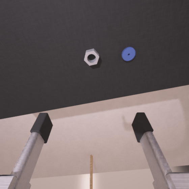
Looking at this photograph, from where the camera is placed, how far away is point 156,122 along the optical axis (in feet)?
5.77

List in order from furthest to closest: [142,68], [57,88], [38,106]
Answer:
[38,106]
[57,88]
[142,68]

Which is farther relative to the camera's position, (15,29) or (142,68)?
(142,68)

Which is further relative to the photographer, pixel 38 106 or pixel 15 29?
pixel 38 106

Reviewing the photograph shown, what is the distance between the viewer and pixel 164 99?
4.597ft

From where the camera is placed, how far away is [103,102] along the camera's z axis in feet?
4.63

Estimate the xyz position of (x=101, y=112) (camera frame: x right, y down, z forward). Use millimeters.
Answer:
(102, 279, 1556)

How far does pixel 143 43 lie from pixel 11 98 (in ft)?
1.65

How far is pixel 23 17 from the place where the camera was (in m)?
0.24

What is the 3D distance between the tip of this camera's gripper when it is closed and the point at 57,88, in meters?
0.29

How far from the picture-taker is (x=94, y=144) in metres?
2.25

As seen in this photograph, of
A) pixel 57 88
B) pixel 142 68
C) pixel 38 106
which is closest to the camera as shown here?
pixel 142 68

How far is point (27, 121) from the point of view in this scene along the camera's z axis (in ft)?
5.44

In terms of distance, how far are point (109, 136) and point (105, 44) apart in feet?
6.63

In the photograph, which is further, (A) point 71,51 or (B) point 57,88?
(B) point 57,88

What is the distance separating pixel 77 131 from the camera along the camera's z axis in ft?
6.18

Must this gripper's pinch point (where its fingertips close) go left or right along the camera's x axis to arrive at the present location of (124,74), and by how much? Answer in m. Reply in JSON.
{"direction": "right", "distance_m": 0.102}

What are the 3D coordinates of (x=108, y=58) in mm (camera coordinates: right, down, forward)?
(41, -110, 305)

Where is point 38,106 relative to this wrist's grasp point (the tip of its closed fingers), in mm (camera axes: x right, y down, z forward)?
(-239, 23, 314)

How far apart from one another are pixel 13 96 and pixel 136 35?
0.48 meters

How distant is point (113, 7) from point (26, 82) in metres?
0.34

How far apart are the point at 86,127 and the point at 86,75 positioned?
1.60m

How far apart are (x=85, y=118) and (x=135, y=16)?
60.27 inches

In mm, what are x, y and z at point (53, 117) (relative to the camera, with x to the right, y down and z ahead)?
(-664, 377, 1619)

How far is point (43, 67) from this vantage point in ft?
1.05

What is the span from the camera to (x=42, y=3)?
0.733ft
